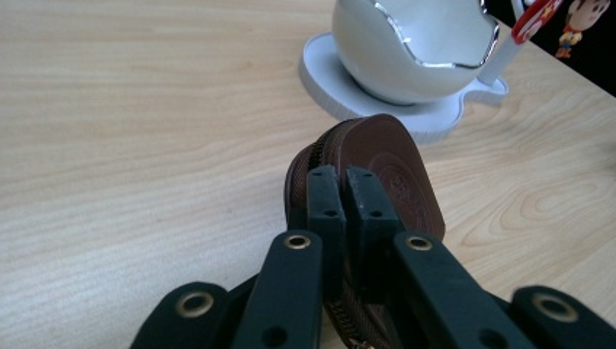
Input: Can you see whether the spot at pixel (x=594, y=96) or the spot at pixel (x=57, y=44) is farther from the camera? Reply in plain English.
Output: From the camera's viewpoint, the farther of the spot at pixel (x=594, y=96) and the spot at pixel (x=57, y=44) is the spot at pixel (x=594, y=96).
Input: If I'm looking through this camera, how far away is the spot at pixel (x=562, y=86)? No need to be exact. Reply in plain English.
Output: The distance from the camera to the spot at pixel (x=562, y=86) is 46 cm.
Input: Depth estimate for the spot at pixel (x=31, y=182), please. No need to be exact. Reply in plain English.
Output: Measured from the camera, the spot at pixel (x=31, y=182) is 17 cm away.
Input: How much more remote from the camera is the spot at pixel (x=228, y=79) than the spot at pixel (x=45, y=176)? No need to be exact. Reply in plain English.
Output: The camera's distance to the spot at pixel (x=228, y=79) is greater than its distance to the spot at pixel (x=45, y=176) by 10 cm.
